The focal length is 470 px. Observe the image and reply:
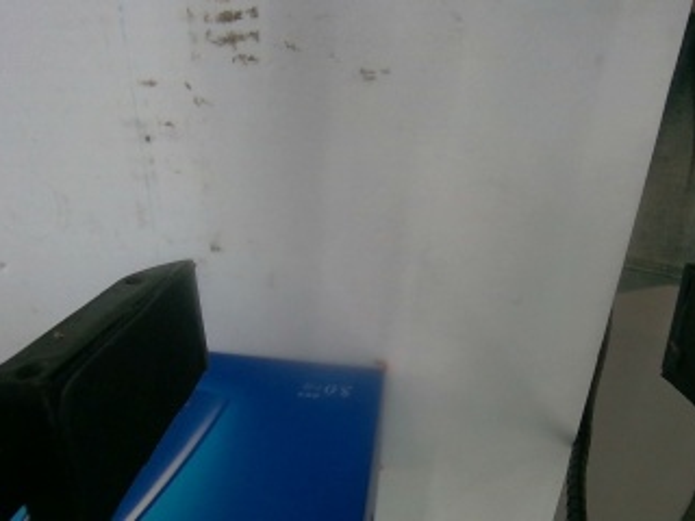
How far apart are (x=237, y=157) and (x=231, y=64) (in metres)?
0.052

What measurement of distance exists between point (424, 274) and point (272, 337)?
0.115m

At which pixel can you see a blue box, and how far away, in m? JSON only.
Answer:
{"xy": [274, 433], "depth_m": 0.278}

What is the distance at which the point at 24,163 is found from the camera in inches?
12.22

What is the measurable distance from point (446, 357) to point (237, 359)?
5.74 inches

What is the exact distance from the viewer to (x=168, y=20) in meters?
0.265

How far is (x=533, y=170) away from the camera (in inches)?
10.42

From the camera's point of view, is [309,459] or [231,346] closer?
[309,459]

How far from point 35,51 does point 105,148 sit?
0.062 meters

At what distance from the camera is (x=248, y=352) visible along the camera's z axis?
340mm

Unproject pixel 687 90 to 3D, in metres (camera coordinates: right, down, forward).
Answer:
(0.274, -0.138, 0.355)

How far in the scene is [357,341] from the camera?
1.064 ft

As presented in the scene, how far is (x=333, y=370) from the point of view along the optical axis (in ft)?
1.070

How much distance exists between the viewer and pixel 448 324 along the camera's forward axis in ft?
1.016

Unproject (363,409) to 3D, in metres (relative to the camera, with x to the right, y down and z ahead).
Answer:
(0.011, 0.093, 0.295)

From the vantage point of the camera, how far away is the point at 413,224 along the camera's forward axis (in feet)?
0.944

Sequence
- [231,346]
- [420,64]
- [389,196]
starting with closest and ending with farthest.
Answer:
[420,64]
[389,196]
[231,346]

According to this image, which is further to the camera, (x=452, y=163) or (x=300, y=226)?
(x=300, y=226)
